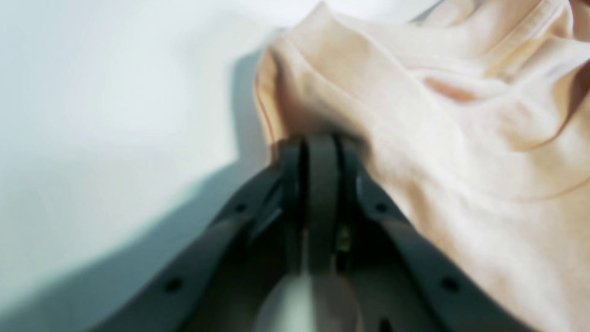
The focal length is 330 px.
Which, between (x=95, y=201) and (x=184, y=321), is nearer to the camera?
(x=184, y=321)

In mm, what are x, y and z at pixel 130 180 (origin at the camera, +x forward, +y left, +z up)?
(107, 51, -5)

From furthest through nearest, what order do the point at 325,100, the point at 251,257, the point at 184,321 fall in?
the point at 325,100 → the point at 251,257 → the point at 184,321

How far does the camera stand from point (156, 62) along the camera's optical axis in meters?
0.116

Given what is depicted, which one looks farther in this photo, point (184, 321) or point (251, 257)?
point (251, 257)

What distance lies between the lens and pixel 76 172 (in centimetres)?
10.3

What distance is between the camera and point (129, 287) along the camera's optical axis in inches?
3.95

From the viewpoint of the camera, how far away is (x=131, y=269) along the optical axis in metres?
0.102

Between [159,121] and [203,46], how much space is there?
0.032 meters

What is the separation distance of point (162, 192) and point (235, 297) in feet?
0.164

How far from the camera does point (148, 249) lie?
10.4 centimetres

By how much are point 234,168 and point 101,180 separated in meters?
0.040

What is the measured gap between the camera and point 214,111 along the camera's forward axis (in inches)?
4.66

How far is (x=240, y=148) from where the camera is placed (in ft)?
0.389

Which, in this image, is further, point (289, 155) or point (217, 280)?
point (289, 155)

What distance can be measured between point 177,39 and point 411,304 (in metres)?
0.111

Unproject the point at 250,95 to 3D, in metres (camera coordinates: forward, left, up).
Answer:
(0.123, 0.016, 0.026)

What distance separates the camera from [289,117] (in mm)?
116

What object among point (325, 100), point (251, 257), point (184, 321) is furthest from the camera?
point (325, 100)

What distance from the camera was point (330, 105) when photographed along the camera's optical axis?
4.40 inches

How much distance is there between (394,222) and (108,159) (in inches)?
3.46

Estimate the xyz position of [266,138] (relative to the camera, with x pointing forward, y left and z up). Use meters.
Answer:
(0.118, 0.010, 0.009)

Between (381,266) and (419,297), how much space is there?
0.018 m
